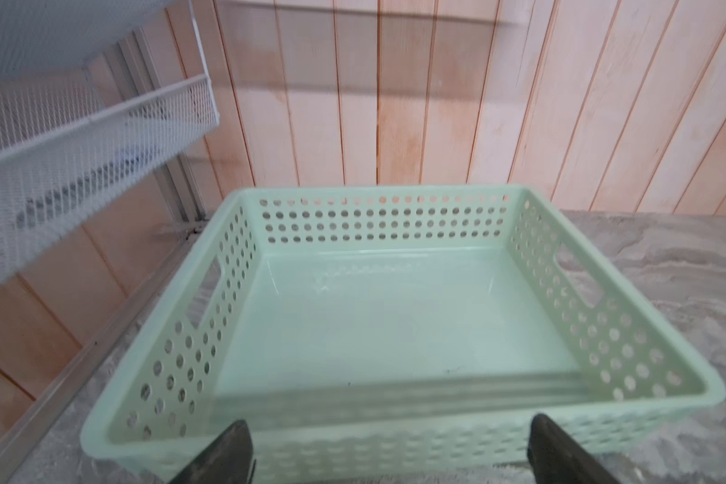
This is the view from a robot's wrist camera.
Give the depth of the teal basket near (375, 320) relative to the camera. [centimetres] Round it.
About 30 cm.
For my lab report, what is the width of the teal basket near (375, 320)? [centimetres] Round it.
About 34 cm.
